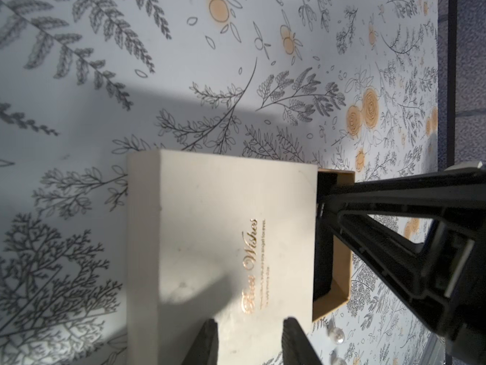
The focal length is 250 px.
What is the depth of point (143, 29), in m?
0.107
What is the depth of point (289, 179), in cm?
12.1
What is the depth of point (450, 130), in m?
0.505
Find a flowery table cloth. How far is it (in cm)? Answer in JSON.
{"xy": [54, 71], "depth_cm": 8.9}
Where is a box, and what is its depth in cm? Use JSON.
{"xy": [222, 214], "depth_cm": 9.6}
